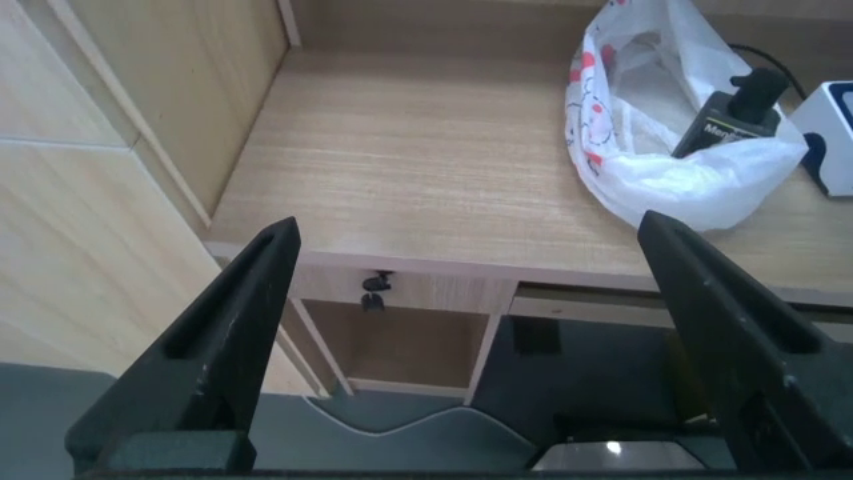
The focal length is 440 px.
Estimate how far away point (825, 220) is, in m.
0.453
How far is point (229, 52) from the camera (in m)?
0.450
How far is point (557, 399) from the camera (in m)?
1.022
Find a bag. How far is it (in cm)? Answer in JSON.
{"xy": [653, 62], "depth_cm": 57.3}
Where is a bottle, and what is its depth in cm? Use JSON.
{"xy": [739, 118], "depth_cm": 38.8}
